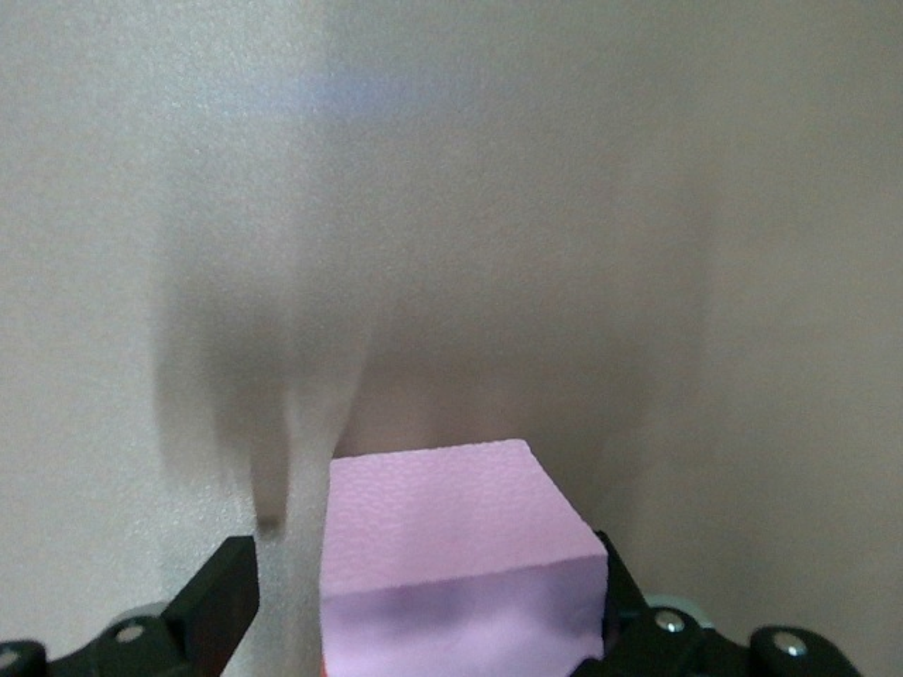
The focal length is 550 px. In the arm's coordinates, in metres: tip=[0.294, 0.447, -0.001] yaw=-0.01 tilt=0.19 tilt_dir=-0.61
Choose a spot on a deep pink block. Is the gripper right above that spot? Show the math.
Deep pink block: pixel (466, 570)
Going straight down, the gripper lands at: (418, 537)
Gap right in the image: about 0.005 m
Gap up in the image: about 0.028 m (measured parallel to the ground, though from here the point appears below the landing spot)
Image right, in the arm's axes = (cos(yaw), sin(yaw)) = (cos(-0.01), sin(-0.01)) = (1.000, -0.010)
Image up, in the arm's axes = (-sin(yaw), cos(yaw)) = (0.010, 1.000)
Move = gap right * image right + gap up * image up = 0.005 * (1.000, -0.010) + 0.028 * (0.010, 1.000) = (0.005, 0.028) m
New position = tip + move = (0.294, 0.447) + (0.005, 0.028) = (0.299, 0.475) m
Length of the move = sqrt(0.005^2 + 0.028^2) = 0.028 m
Lined up (within 0.02 m)? 0.028 >= 0.02, so no
